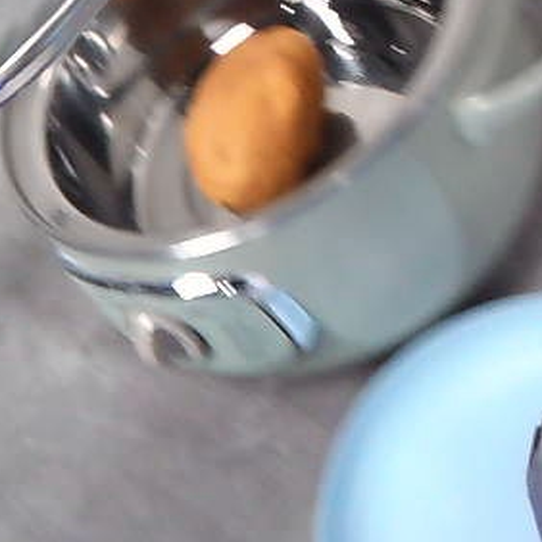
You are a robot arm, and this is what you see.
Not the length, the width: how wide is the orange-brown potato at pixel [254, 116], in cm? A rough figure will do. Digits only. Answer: 7
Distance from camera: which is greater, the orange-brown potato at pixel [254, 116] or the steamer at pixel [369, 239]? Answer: orange-brown potato
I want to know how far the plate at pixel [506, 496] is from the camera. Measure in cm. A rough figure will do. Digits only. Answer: 36
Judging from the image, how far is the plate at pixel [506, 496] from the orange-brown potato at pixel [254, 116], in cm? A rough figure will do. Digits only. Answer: 20
